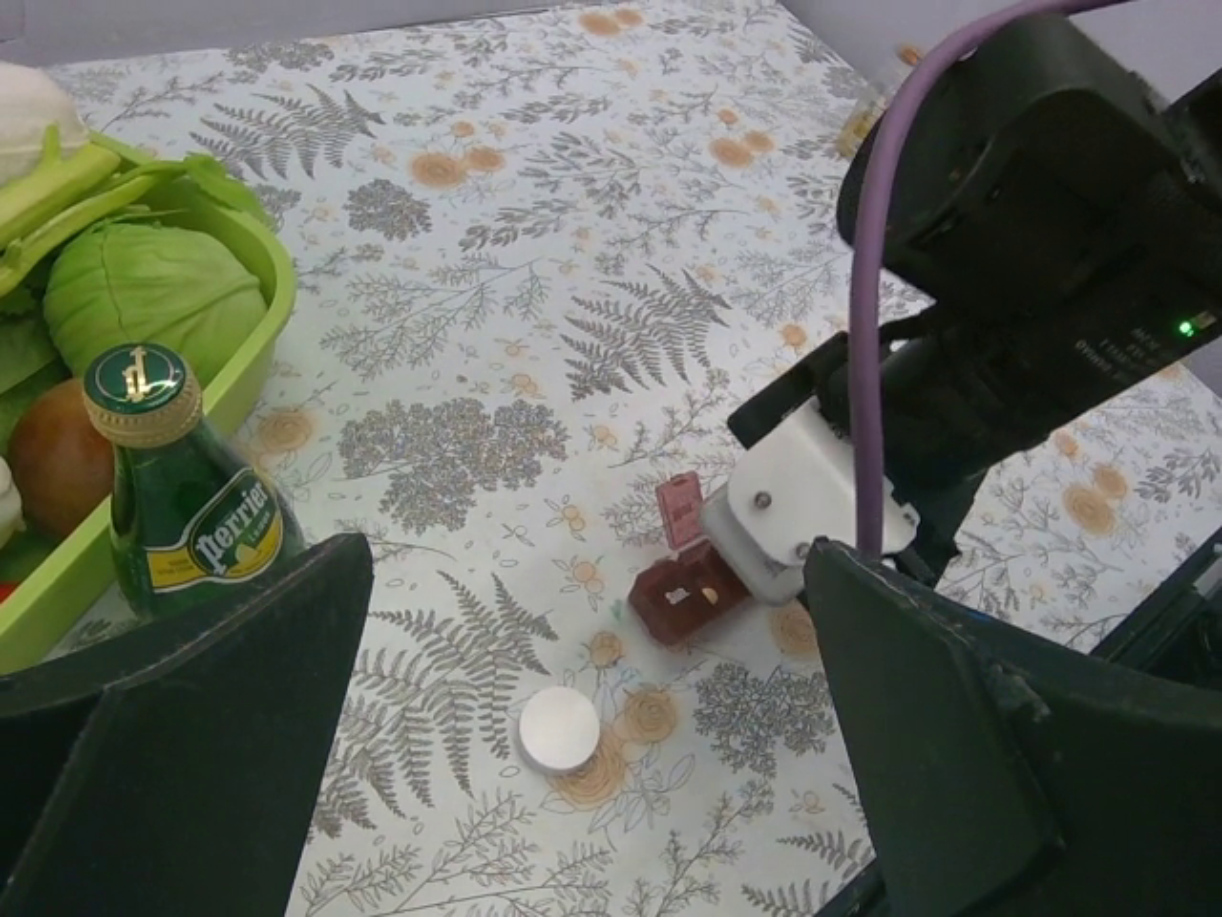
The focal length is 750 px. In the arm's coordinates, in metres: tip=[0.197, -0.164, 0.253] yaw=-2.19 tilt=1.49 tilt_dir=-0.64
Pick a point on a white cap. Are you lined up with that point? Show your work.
White cap: at (558, 725)
Going straight down, the gripper lands at: (463, 793)
Offset right in the picture ≈ 0.040 m
Offset up in the picture ≈ 0.031 m
Picture right, in the arm's axes = (cos(yaw), sin(yaw)) = (cos(-2.19), sin(-2.19)) = (-0.580, -0.814)
Picture up, in the arm's axes = (-sin(yaw), cos(yaw)) = (0.814, -0.580)
Move = offset right × picture right + offset up × picture up = 0.040 × (-0.580, -0.814) + 0.031 × (0.814, -0.580) = (0.002, -0.051) m
New position = tip + move = (0.197, -0.164) + (0.002, -0.051) = (0.199, -0.215) m
Length of the move = √(0.002² + (-0.051)²) = 0.051 m
Lined up (within 0.02 m)? 0.051 ≥ 0.02, so no
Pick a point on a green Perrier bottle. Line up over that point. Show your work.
Green Perrier bottle: at (201, 526)
Going straight down, the gripper lands at: (463, 793)
Offset right in the picture ≈ -0.105 m
Offset up in the picture ≈ 0.051 m
Picture right, in the arm's axes = (cos(yaw), sin(yaw)) = (cos(-2.19), sin(-2.19)) = (-0.580, -0.814)
Picture up, in the arm's axes = (-sin(yaw), cos(yaw)) = (0.814, -0.580)
Move = offset right × picture right + offset up × picture up = -0.105 × (-0.580, -0.814) + 0.051 × (0.814, -0.580) = (0.102, 0.056) m
New position = tip + move = (0.197, -0.164) + (0.102, 0.056) = (0.299, -0.108) m
Length of the move = √(0.102² + 0.056²) = 0.116 m
Lined up already (within 0.02 m)? 0.116 ≥ 0.02, so no
